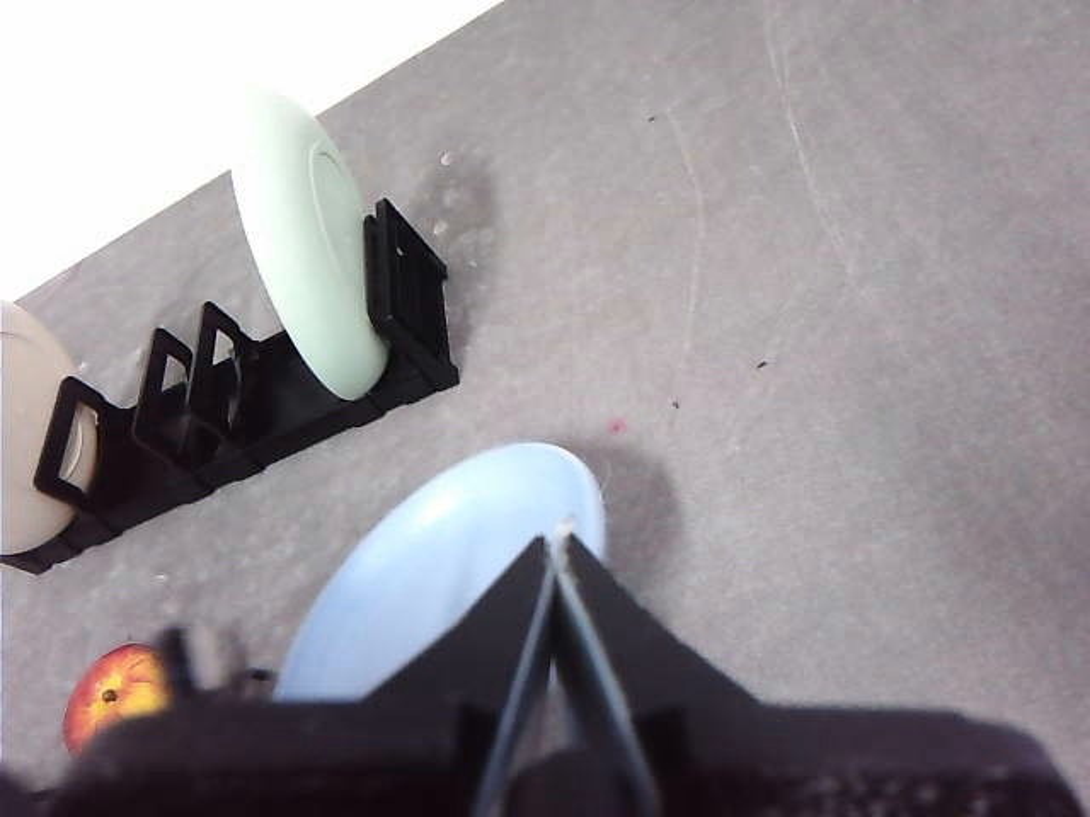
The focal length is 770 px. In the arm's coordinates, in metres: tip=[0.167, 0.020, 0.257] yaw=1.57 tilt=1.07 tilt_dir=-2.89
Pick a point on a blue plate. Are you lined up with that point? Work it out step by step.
Blue plate: pixel (428, 581)
Going straight down, the gripper lands at: (802, 804)
Gap right in the picture: about -0.166 m
Gap up in the picture: about 0.110 m
Picture right, in the arm's axes = (cos(yaw), sin(yaw)) = (cos(1.57), sin(1.57)) = (0.001, 1.000)
Picture up, in the arm's axes = (-sin(yaw), cos(yaw)) = (-1.000, 0.001)
Move = gap right * picture right + gap up * picture up = -0.166 * (0.001, 1.000) + 0.110 * (-1.000, 0.001) = (-0.110, -0.166) m
New position = tip + move = (0.167, 0.020) + (-0.110, -0.166) = (0.057, -0.146) m
Length of the move = sqrt((-0.110)^2 + (-0.166)^2) = 0.199 m
Lined up (within 0.02 m)? 0.199 >= 0.02, so no
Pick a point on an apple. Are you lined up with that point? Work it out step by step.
Apple: pixel (108, 695)
Going straight down, the gripper lands at: (802, 804)
Gap right in the picture: about -0.361 m
Gap up in the picture: about 0.070 m
Picture right, in the arm's axes = (cos(yaw), sin(yaw)) = (cos(1.57), sin(1.57)) = (0.001, 1.000)
Picture up, in the arm's axes = (-sin(yaw), cos(yaw)) = (-1.000, 0.001)
Move = gap right * picture right + gap up * picture up = -0.361 * (0.001, 1.000) + 0.070 * (-1.000, 0.001) = (-0.070, -0.361) m
New position = tip + move = (0.167, 0.020) + (-0.070, -0.361) = (0.097, -0.341) m
Length of the move = sqrt((-0.070)^2 + (-0.361)^2) = 0.368 m
Lined up (within 0.02 m)? 0.368 >= 0.02, so no
